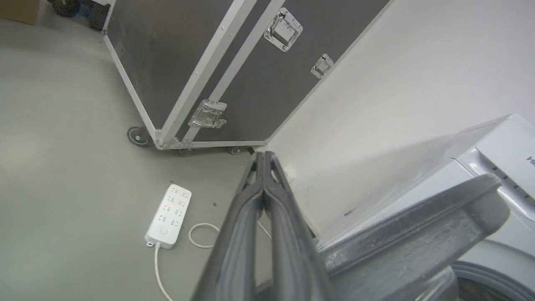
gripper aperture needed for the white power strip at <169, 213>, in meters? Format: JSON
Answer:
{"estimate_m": 0.098}
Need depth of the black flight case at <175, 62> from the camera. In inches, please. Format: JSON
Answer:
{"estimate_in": 29.7}
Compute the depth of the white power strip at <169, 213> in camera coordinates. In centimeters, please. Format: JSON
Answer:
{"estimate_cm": 73.5}
